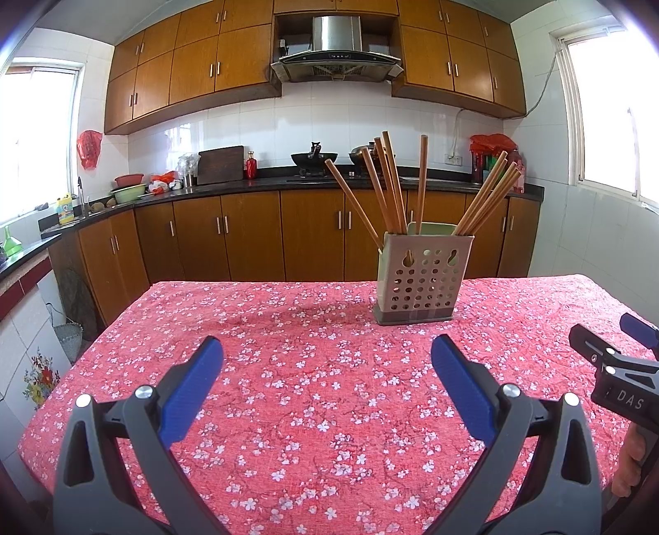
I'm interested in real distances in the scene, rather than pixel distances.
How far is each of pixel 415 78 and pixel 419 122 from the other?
0.475 m

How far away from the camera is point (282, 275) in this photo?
5.321ft

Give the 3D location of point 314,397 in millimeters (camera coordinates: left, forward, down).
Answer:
(14, 245, 137)

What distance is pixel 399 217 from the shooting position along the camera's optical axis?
29.6 cm

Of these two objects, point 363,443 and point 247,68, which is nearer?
point 363,443

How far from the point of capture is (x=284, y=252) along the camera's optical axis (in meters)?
1.558

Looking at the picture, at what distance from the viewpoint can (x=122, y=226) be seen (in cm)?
132.5

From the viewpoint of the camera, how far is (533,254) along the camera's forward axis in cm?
154.1

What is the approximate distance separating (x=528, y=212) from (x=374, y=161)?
1228mm

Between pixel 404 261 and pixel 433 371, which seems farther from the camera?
pixel 404 261

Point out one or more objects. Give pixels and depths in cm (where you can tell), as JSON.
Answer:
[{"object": "perforated utensil holder", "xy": [422, 278], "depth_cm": 34.3}, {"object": "wooden chopsticks", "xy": [389, 181]}, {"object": "kitchen counter", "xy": [288, 185], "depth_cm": 140.2}, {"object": "red floral tablecloth", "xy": [321, 395], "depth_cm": 24.8}]

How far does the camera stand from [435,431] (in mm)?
193

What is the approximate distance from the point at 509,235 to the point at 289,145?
71.29 inches

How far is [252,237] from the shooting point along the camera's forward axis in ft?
4.976

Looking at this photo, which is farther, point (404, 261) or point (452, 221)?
point (452, 221)

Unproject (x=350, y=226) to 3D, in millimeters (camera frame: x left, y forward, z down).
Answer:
(-134, 1495, -256)

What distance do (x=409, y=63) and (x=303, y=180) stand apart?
1.143 metres

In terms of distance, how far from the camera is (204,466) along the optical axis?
0.501 ft
